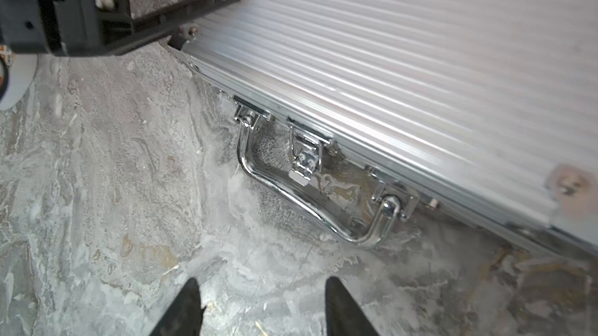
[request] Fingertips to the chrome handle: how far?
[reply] That's about 3.1in.
